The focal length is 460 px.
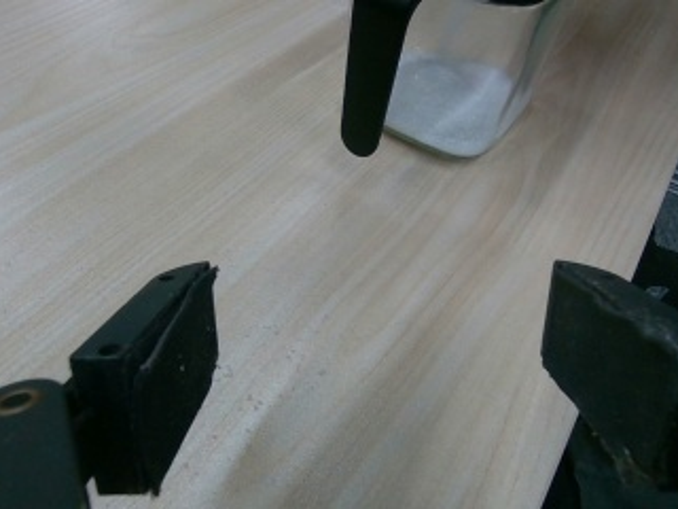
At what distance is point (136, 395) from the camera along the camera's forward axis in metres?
0.064

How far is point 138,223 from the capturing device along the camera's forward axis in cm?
16.8

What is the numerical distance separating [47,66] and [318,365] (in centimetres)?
20.1

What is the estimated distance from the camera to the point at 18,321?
143mm

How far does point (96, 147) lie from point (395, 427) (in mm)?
161

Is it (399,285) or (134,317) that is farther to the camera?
(399,285)

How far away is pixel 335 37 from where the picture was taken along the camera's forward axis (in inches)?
9.89

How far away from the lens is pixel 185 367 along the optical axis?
0.263ft

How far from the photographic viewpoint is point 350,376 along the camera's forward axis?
0.137 meters

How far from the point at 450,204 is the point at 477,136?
0.104 feet

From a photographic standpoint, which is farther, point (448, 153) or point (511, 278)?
point (448, 153)

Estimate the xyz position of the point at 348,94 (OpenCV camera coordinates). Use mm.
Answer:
(3, -53, 153)

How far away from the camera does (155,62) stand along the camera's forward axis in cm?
22.8

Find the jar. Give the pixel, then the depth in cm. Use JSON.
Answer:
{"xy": [462, 90], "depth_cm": 16.9}

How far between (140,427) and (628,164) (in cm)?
21.6

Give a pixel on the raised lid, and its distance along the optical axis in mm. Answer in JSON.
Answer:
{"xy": [376, 73], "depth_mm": 143}

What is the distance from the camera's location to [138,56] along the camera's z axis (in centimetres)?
23.2

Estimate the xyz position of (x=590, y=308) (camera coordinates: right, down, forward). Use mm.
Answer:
(45, 10, 81)
